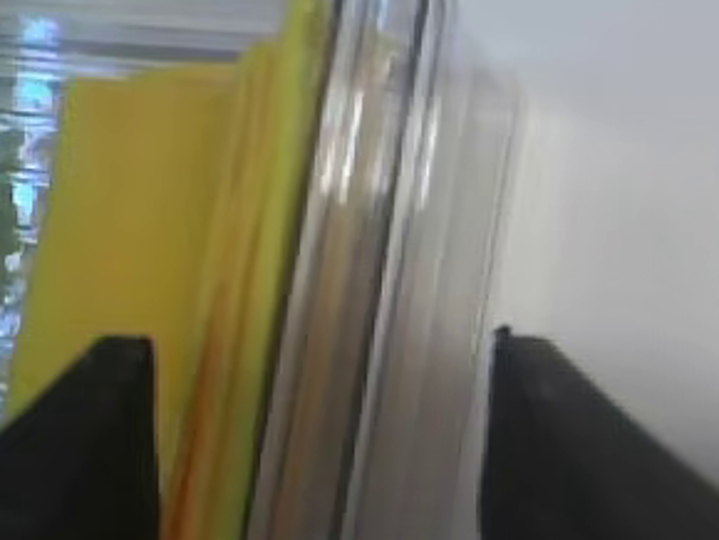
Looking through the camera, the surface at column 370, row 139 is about 161 millimeters away.
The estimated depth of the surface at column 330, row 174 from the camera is 151 millimeters.
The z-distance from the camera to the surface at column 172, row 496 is 160 millimeters.
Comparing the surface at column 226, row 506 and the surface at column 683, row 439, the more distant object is the surface at column 683, row 439.
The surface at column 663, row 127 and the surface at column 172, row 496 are 104 millimeters apart.
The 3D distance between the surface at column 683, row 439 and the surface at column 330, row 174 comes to 83 millimeters.
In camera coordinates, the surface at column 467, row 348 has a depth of 215 millimeters.
